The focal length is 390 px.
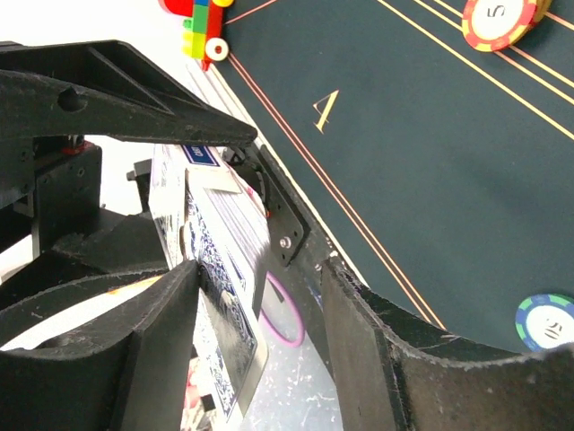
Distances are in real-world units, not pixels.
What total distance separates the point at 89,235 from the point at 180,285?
0.111m

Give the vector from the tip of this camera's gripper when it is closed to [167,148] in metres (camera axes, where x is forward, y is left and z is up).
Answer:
(0.017, 0.040, 0.057)

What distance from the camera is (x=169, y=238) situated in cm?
17.5

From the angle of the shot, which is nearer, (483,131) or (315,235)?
(483,131)

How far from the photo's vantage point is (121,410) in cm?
6.3

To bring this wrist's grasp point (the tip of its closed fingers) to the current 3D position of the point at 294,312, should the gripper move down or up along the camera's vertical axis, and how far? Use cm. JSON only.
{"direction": "down", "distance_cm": 8.5}

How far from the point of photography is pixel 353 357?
96 mm

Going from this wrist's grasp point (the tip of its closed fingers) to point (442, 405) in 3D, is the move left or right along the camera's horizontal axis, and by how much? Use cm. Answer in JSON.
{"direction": "right", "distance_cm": 3.2}

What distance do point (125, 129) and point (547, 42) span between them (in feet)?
0.727

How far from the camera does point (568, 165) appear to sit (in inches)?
8.50

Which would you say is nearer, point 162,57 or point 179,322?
point 179,322

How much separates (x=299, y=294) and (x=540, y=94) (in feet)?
0.979

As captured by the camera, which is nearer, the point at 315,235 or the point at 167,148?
the point at 167,148

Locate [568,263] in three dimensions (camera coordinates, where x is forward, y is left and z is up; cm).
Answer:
(22.2, -15.4, -2.7)

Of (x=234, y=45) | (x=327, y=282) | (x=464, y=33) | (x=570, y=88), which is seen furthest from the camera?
(x=234, y=45)

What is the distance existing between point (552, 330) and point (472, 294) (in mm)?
52

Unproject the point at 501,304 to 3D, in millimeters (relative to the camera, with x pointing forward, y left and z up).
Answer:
(256, -137, -57)

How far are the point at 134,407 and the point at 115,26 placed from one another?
1.966 ft

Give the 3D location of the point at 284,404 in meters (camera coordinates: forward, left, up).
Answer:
(0.504, 0.004, -0.247)

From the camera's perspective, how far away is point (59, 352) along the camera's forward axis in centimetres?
5.9

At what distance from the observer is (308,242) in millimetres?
422

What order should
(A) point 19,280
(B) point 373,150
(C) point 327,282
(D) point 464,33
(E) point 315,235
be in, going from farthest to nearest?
(E) point 315,235 > (B) point 373,150 > (D) point 464,33 > (A) point 19,280 > (C) point 327,282

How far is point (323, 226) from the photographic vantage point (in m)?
0.401

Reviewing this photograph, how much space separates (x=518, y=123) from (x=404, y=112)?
0.084 m

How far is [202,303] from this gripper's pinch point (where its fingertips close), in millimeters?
23

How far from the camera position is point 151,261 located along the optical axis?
0.189m

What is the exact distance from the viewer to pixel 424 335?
7.9 centimetres
